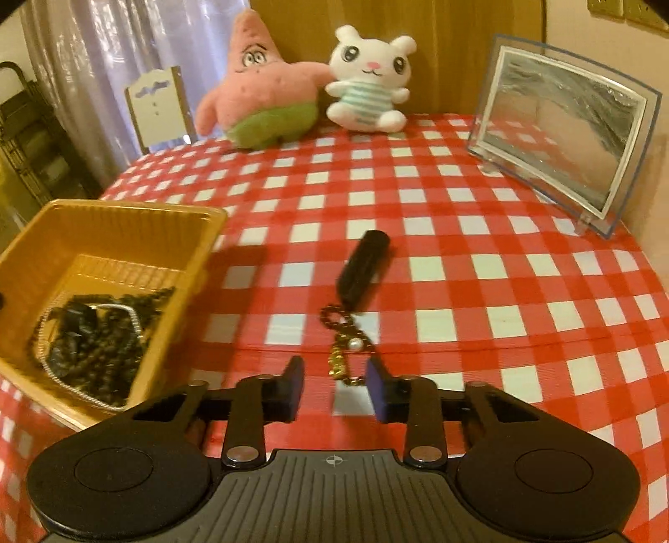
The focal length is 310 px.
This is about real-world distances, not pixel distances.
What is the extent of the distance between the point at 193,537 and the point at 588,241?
0.360 m

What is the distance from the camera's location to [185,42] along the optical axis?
997 millimetres

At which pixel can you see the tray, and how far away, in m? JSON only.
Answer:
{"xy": [126, 234], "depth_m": 0.278}

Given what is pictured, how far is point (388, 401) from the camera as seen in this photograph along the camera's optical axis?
0.292 ft

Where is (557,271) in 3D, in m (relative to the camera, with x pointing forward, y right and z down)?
(0.225, 0.196, -0.014)

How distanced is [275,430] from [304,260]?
152 millimetres

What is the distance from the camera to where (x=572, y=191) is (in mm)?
249

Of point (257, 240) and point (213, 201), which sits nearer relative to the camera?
point (257, 240)

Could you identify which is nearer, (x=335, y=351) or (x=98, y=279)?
(x=335, y=351)

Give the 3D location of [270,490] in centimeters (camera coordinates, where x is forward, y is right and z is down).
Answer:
(4.6, -1.1, 3.6)

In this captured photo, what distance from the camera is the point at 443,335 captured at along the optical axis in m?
0.208

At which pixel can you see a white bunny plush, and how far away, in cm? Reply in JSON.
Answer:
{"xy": [368, 84], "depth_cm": 38.3}

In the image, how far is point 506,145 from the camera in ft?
0.998

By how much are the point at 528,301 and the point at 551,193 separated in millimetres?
158

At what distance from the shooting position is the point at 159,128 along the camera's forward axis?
1252 mm

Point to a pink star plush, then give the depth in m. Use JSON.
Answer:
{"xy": [261, 92], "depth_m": 0.380}

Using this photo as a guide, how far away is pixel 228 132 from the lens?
1.427ft

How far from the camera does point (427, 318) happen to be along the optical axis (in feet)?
0.722

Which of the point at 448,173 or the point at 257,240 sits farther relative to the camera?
the point at 448,173

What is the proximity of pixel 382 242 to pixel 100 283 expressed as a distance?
30.2cm

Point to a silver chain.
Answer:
[136, 323]
